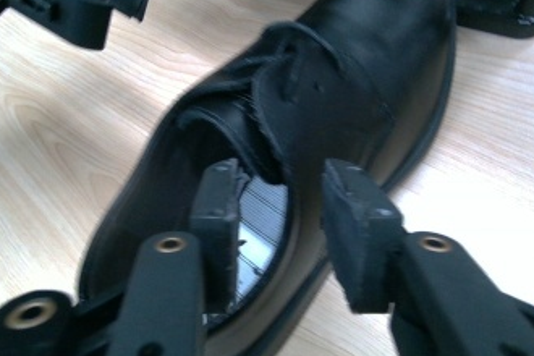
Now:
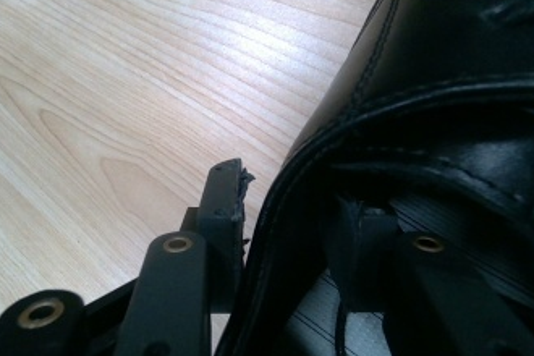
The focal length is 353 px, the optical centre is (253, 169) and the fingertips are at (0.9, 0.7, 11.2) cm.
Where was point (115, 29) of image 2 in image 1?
[116, 95]
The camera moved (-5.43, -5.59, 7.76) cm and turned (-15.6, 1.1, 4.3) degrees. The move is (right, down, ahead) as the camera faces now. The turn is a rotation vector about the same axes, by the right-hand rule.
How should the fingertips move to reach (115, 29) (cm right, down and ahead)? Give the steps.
In image 1: (116, 95)
Lens distortion: small
With the camera's turn undone = (116, 95) rotated by (15.6, -1.1, -4.3) degrees = (85, -3)
Disparity in y = -3 - 29 = -32 px
Pixels from centre = -3 - 169 = -172 px
Depth = (focal length * move down - pixels from centre * move ahead) / disparity = (353 * (-5.59) - (-172) * 7.76) / (-32) = (-1973.27 - (-1334.72)) / (-32) = -638.55 / (-32) = 20.0 cm
Right of the camera = (x - centre x) * depth / focal length = (115 - 253) * 20.0 / 353 = -7.8 cm
Down from the camera = (y - centre y) * depth / focal length = (29 - 169) * 20.0 / 353 = -7.9 cm
From the fingertips = (right, down, depth) - fingertips = (-7.8, -7.9, 20.0) - (0.9, 0.7, 11.2) = (-8.7, -8.6, 8.8) cm
Between the fingers? no
